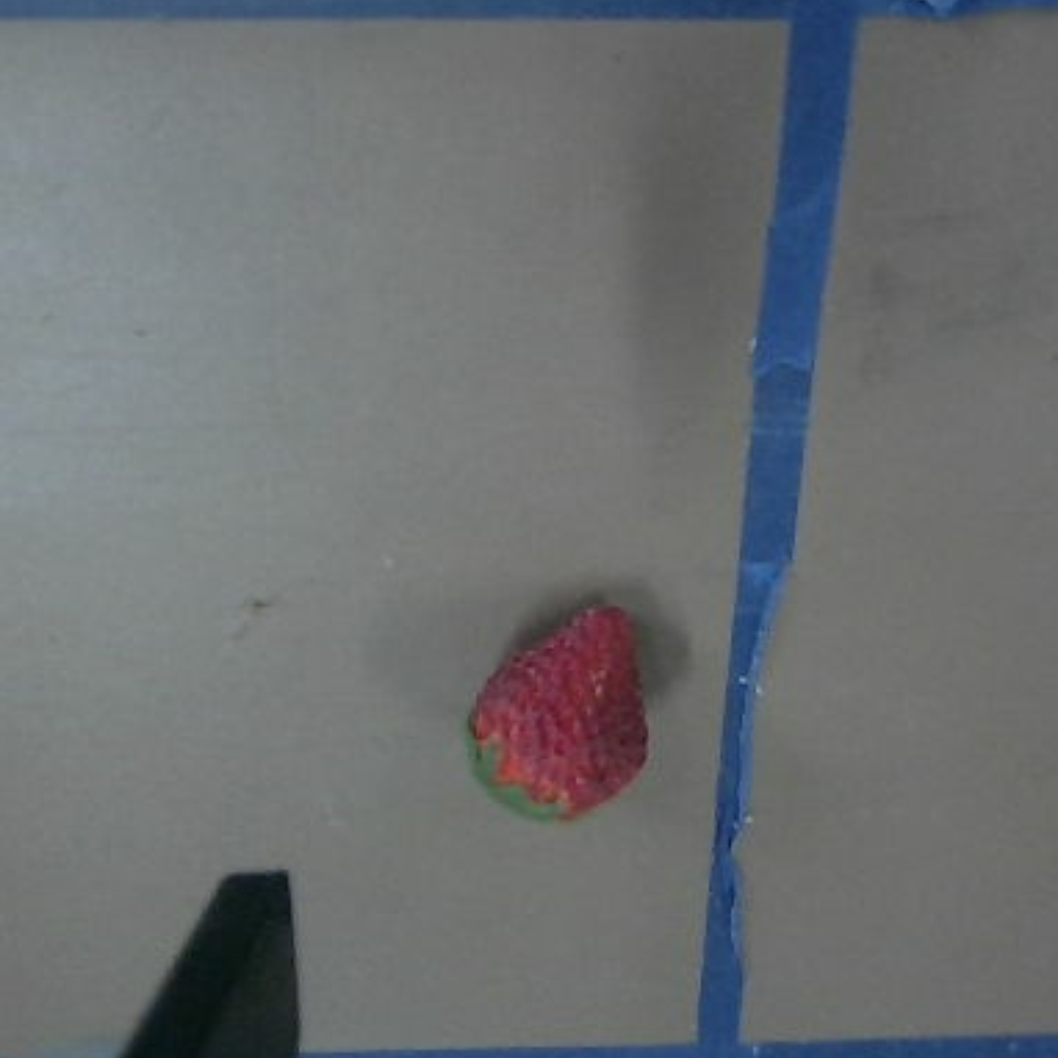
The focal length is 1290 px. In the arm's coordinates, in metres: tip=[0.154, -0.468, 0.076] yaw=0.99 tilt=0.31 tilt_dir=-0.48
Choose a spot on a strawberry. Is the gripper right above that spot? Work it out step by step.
Strawberry: pixel (560, 738)
Spot straight below the gripper: (633, 569)
Gap right in the image ≈ -0.015 m
Gap up in the image ≈ -0.018 m
Image right, in the arm's axes = (cos(yaw), sin(yaw)) = (cos(0.99), sin(0.99)) = (0.549, 0.836)
Image up, in the arm's axes = (-sin(yaw), cos(yaw)) = (-0.836, 0.549)
Move = gap right × image right + gap up × image up = -0.015 × (0.549, 0.836) + (-0.018) × (-0.836, 0.549) = (0.007, -0.022) m
New position = tip + move = (0.154, -0.468) + (0.007, -0.022) = (0.161, -0.490) m
Length of the move = √(0.007² + (-0.022)²) = 0.023 m
Lined up (within 0.02 m)? 0.023 ≥ 0.02, so no
